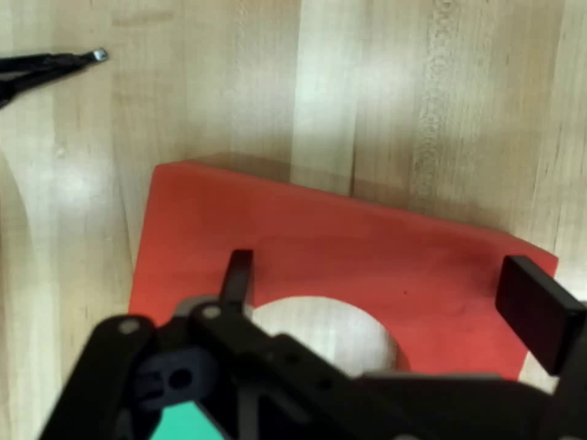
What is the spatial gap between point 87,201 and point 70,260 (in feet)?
0.097

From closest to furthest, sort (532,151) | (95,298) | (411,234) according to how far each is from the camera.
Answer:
(411,234)
(532,151)
(95,298)

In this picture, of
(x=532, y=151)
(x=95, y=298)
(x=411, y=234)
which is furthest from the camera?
(x=95, y=298)

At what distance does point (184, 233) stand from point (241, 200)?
25 millimetres

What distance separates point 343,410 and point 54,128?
0.608ft

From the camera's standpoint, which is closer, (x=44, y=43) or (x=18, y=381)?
(x=44, y=43)

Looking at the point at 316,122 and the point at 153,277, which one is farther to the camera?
the point at 316,122

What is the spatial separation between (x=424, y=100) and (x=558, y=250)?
0.292ft

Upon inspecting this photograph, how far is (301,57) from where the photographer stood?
7.45 inches

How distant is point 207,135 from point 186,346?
112mm

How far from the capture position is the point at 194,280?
17.2cm

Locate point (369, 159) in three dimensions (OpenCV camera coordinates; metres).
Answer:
(0.033, -0.027, 0.195)

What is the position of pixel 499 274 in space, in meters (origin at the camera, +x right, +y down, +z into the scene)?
(0.075, 0.020, 0.163)

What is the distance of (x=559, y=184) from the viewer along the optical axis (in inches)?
7.56

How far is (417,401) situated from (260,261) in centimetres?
9.2

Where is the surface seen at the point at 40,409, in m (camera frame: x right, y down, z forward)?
(-0.127, 0.095, 0.225)

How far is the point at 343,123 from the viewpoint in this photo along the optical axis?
0.193 m

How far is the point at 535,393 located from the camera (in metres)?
0.091

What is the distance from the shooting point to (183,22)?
190 millimetres

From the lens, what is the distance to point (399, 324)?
172 millimetres

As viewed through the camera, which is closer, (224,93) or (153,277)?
(153,277)

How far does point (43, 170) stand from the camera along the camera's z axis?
204 mm

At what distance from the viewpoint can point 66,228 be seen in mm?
208
